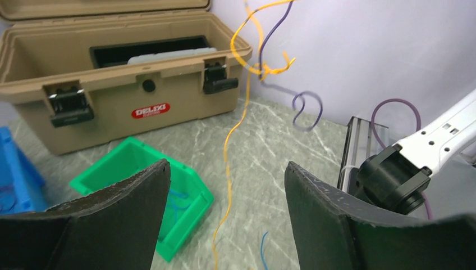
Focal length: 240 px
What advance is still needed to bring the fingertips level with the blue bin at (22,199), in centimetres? Approx. 4 cm.
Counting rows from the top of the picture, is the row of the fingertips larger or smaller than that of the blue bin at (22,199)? The row number is smaller for the fingertips.
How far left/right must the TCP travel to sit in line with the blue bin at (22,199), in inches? 10 in left, more or less.
